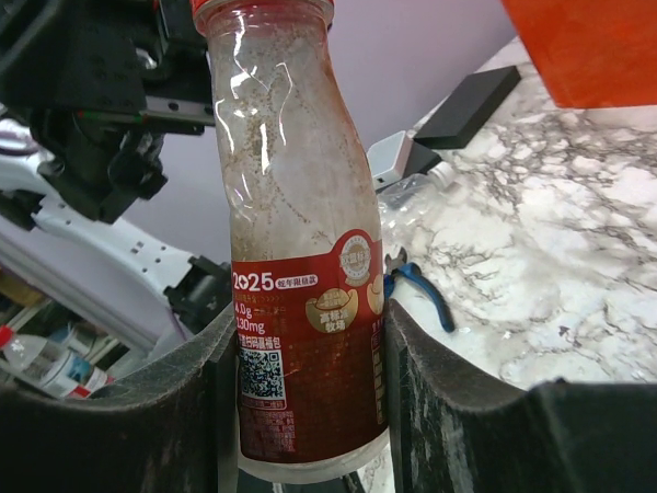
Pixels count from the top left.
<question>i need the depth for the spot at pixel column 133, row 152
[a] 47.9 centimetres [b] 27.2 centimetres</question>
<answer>[b]</answer>
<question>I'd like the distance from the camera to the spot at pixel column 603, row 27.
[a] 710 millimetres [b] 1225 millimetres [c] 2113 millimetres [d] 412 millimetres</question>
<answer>[d]</answer>
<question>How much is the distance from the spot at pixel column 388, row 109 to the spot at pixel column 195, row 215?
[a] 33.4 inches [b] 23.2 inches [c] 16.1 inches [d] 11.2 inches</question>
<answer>[c]</answer>
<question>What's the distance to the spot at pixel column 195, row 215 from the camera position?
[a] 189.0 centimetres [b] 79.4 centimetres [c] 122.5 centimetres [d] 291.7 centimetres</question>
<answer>[b]</answer>
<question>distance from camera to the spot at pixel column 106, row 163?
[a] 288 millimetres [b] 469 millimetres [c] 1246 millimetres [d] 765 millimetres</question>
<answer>[a]</answer>
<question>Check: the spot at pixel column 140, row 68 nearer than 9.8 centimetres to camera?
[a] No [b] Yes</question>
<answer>[a]</answer>
